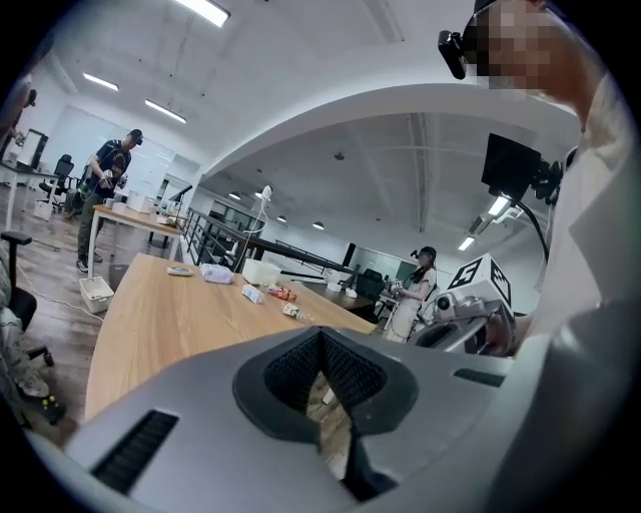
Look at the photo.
Which is farther from the spot the photo was taken from, the spot at pixel (325, 112) or the spot at pixel (182, 252)?
The spot at pixel (182, 252).
How far does the camera sit from the spot at pixel (302, 290) in feet? A rough figure will do. Don't use digits.
Four feet.
The spot at pixel (369, 162) — depth in feet? A rough figure will do. Don't use digits.
Ten feet.
